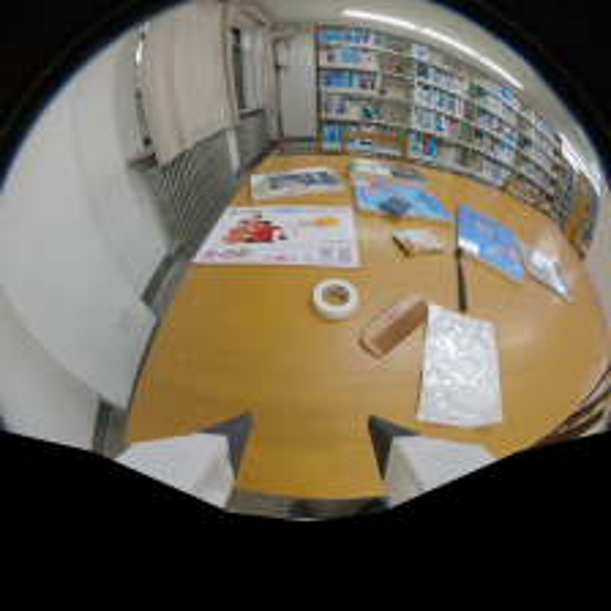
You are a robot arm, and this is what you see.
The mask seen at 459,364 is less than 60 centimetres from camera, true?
yes
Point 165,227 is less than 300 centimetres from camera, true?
yes
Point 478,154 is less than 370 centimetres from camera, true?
yes
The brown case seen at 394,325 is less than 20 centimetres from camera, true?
no
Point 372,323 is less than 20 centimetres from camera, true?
no
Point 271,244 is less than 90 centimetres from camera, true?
yes
